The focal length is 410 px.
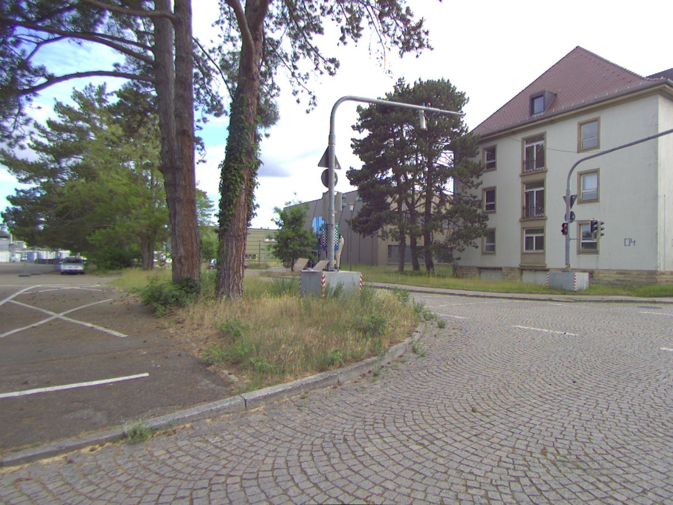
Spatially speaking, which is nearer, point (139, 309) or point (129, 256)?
point (139, 309)

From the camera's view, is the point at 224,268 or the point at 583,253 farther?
the point at 583,253

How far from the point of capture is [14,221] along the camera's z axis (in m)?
38.2

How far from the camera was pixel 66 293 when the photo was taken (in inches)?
514

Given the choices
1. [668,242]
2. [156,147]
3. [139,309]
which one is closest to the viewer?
[139,309]

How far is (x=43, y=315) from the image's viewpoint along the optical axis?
29.6 feet

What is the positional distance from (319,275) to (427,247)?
68.6 feet

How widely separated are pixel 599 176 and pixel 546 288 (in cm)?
1290

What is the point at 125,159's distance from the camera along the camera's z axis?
125 feet

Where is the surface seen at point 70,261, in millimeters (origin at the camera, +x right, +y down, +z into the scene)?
(-22444, 791, 35741)

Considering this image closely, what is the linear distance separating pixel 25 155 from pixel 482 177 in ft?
137

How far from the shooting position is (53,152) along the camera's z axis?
1596 inches

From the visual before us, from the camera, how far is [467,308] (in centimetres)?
1241

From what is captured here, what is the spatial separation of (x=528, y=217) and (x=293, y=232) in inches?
825

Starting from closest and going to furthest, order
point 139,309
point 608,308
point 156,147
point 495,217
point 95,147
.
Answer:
point 139,309 → point 156,147 → point 608,308 → point 495,217 → point 95,147

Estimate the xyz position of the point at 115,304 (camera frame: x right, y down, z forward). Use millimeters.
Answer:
(-5649, 1280, 10797)

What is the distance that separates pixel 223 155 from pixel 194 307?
3.77 m

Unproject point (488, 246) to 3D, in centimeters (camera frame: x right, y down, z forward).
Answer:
(1377, -48, 3700)

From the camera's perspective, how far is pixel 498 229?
3469 cm

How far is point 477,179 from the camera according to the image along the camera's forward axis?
32.0 meters

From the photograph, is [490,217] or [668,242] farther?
[490,217]

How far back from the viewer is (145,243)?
47898 mm

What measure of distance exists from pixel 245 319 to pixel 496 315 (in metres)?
6.63
